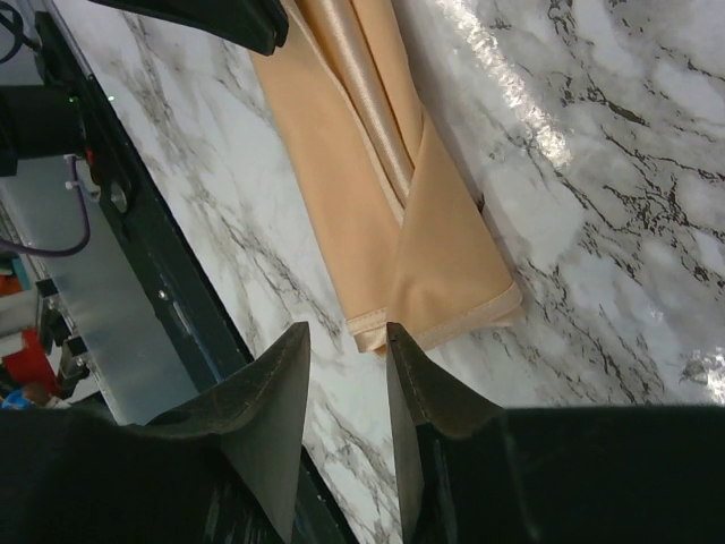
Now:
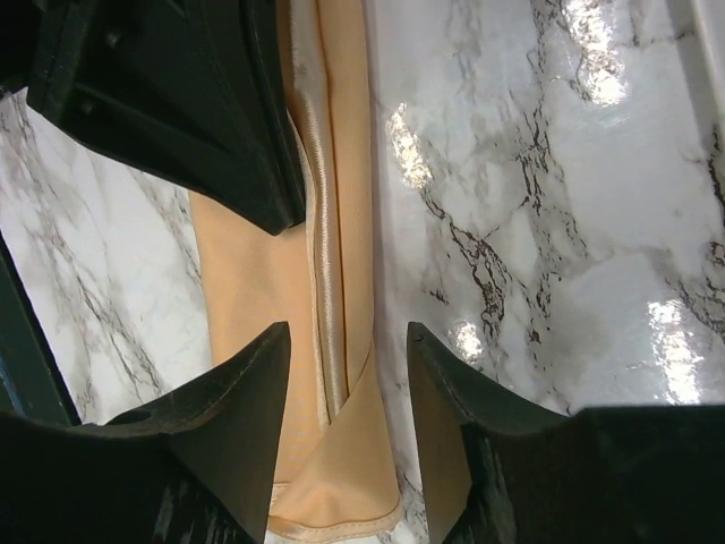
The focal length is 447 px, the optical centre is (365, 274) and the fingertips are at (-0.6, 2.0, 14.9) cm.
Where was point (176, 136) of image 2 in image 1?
out of view
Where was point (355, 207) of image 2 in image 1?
out of view
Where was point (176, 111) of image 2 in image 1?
out of view
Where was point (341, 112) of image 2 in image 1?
out of view
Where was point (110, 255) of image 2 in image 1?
[237, 181]
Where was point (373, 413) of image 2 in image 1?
[445, 177]
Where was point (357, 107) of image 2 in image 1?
out of view
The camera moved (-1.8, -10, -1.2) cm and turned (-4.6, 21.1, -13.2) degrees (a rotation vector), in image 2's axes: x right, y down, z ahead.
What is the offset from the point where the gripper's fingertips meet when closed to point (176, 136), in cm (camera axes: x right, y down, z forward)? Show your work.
Same point in image 1: out of view, so can't triangulate
Depth by eye ≈ 14.2 cm
Right of the camera = (x - centre x) * depth / focal length = (176 - 365) * 14.2 / 447 = -6.0 cm
Down from the camera = (y - centre y) * depth / focal length = (136 - 274) * 14.2 / 447 = -4.4 cm
Offset = (right, down, depth) - fingertips = (-6.0, -4.4, 14.2) - (-0.6, 2.0, 14.9) = (-5.4, -6.4, -0.7) cm
Would the fingertips close on that exact spot? no
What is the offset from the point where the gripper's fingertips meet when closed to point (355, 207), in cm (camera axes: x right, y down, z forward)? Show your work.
Same point in image 1: out of view, so can't triangulate
Depth by eye ≈ 16.0 cm
Right of the camera = (x - centre x) * depth / focal length = (355 - 365) * 16.0 / 447 = -0.4 cm
Down from the camera = (y - centre y) * depth / focal length = (207 - 274) * 16.0 / 447 = -2.4 cm
Offset = (right, down, depth) - fingertips = (-0.4, -2.4, 16.0) - (-0.6, 2.0, 14.9) = (0.2, -4.4, 1.1) cm
Would the fingertips close on that exact spot? no
